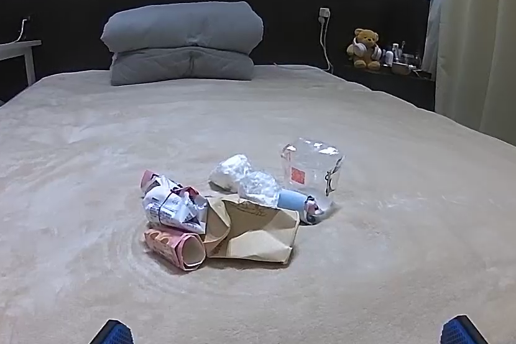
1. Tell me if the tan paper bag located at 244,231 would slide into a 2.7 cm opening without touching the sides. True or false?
false
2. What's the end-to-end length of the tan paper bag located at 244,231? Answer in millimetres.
I'd guess 82 mm.
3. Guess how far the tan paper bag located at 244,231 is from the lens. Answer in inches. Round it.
Looks like 14 in.
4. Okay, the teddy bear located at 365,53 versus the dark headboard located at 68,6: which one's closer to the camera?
The dark headboard is closest.
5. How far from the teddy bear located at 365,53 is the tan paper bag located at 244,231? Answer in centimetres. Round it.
About 207 cm.
